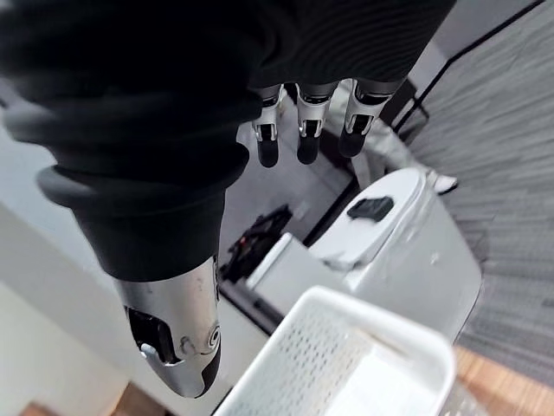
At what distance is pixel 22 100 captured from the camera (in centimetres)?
4.4

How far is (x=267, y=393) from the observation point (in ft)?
1.198

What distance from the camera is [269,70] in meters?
0.064

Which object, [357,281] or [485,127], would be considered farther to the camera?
[485,127]

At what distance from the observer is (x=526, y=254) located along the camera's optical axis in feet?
2.647

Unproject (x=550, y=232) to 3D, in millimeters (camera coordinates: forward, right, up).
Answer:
(789, 862, -45)

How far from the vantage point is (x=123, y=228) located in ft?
0.182

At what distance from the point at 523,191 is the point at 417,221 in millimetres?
556

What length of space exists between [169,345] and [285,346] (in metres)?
0.351

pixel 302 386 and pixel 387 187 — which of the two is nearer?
pixel 302 386

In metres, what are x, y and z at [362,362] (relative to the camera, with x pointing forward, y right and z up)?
(0.392, 0.138, -0.216)

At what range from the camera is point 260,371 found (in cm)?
36.8

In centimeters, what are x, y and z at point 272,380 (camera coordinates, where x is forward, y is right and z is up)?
(37.0, 0.3, -23.0)

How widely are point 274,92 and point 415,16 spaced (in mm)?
53

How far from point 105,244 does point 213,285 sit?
0.030 metres

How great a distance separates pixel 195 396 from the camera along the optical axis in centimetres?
8.3

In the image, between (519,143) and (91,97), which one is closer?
(91,97)

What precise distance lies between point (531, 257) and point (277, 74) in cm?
108.9

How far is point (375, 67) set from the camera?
76 mm

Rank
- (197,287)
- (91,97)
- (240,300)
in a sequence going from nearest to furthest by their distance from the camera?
(91,97) → (197,287) → (240,300)

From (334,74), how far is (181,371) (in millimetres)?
96

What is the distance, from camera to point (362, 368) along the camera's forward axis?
0.384m

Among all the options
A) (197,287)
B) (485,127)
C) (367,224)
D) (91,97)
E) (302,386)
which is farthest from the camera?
(485,127)
